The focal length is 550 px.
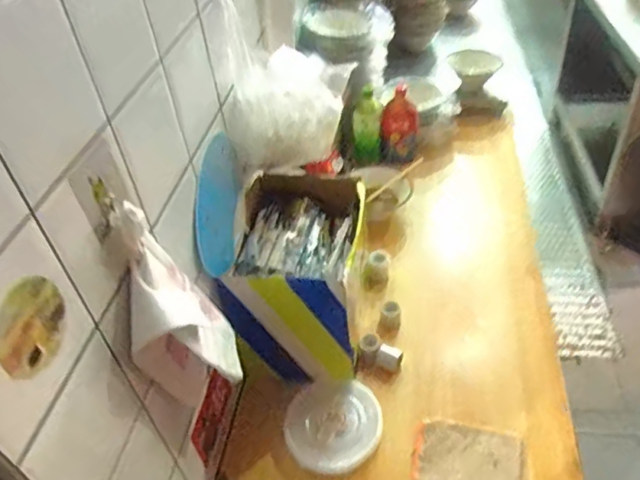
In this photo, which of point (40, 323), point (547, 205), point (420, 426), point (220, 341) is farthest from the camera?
point (547, 205)

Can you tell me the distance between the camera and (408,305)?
1.160 m

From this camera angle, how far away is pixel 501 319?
110.7 cm

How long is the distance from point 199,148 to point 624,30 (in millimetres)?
2088

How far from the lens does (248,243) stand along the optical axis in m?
0.976

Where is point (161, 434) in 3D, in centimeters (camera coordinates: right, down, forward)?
(-20.5, 25.4, 73.6)

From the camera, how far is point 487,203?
4.592 ft

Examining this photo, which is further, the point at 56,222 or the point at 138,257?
the point at 138,257

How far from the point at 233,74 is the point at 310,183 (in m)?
0.249

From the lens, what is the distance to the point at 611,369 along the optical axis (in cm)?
179.1

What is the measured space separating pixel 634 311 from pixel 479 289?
1130mm

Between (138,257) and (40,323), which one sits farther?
(138,257)

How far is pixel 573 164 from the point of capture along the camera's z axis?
2544mm

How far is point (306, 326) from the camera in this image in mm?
949

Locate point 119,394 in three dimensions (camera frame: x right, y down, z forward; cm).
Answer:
(-22.5, 17.4, 63.8)

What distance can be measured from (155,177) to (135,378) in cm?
24.4

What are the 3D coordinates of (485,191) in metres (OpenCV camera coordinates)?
(0.440, -0.130, 1.436)

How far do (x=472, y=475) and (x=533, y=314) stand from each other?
384 mm

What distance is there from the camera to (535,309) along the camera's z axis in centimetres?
111.3

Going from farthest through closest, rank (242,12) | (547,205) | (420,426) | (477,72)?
(547,205), (477,72), (242,12), (420,426)

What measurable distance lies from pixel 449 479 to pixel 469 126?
1.058 metres

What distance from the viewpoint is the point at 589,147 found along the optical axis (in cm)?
257.3

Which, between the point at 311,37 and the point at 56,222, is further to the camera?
the point at 311,37
